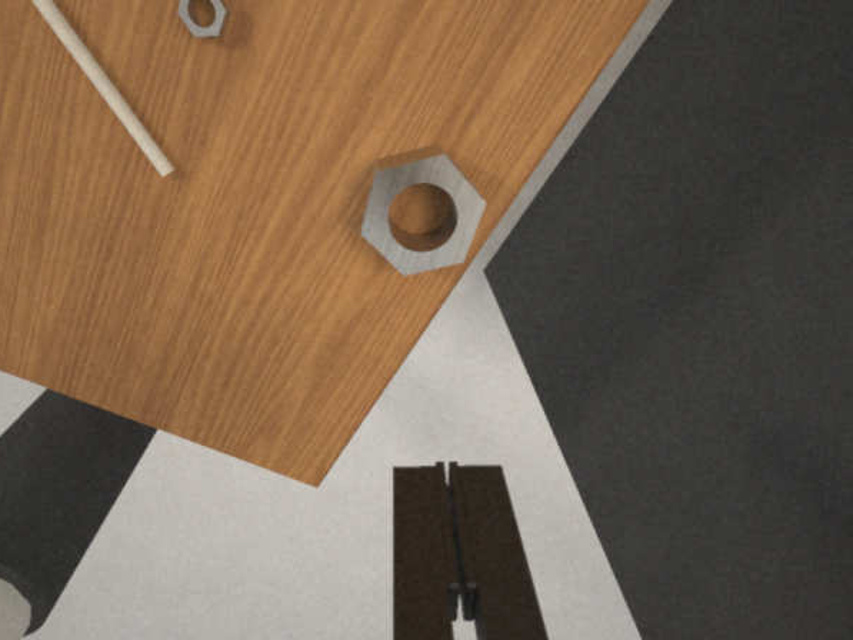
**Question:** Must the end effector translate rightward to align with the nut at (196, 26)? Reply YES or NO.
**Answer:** NO

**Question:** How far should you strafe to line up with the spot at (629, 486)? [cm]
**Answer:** Right 17.1 centimeters

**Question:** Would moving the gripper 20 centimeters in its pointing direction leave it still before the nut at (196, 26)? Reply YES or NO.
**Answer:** NO

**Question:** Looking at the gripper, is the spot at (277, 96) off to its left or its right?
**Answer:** Left

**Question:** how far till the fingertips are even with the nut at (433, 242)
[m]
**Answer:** 0.100 meters

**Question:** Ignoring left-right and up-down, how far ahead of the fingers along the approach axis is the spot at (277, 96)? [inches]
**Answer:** 4.3 inches

